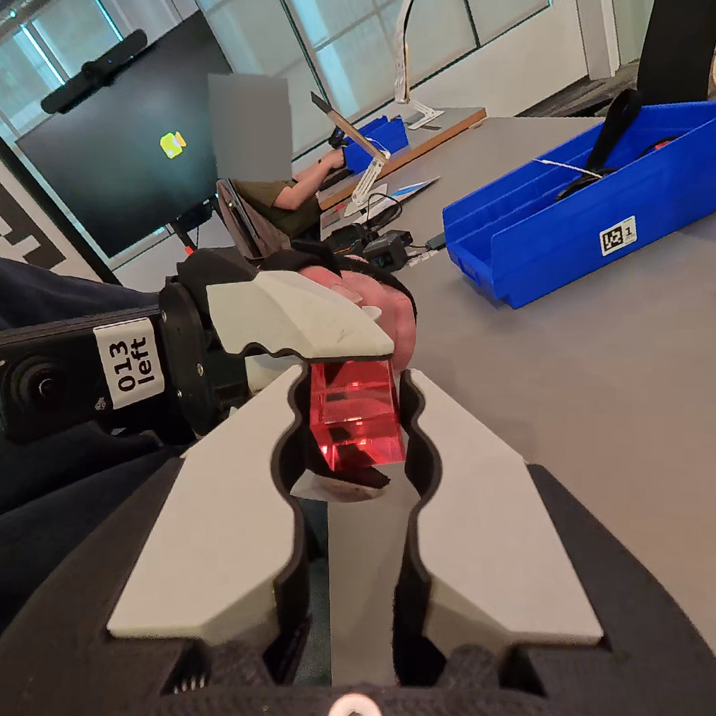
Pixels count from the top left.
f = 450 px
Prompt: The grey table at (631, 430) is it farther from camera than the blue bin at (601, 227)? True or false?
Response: false

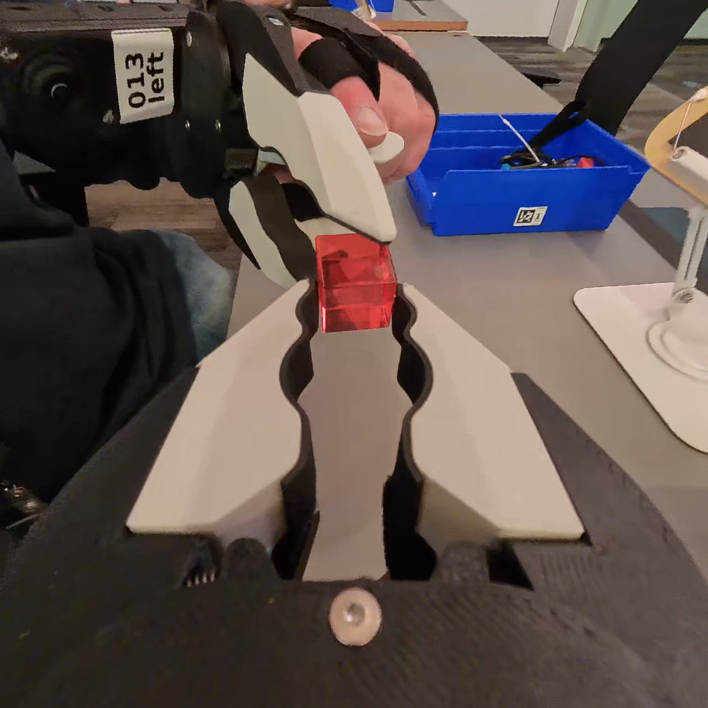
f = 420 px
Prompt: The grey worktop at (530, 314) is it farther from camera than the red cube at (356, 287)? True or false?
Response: true

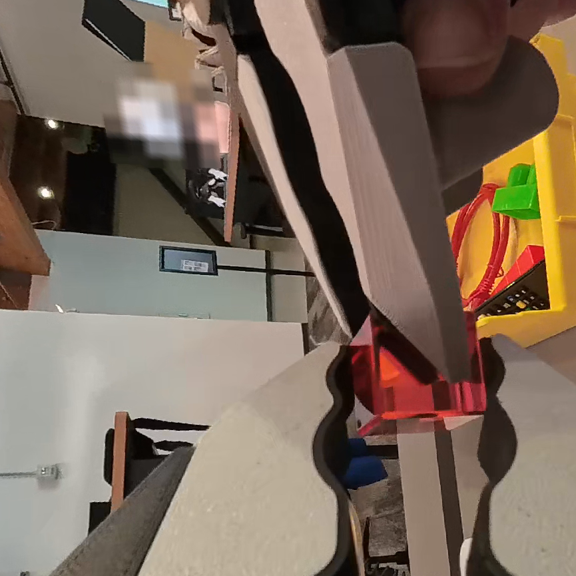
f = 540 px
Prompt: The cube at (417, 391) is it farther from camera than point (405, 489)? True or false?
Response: false

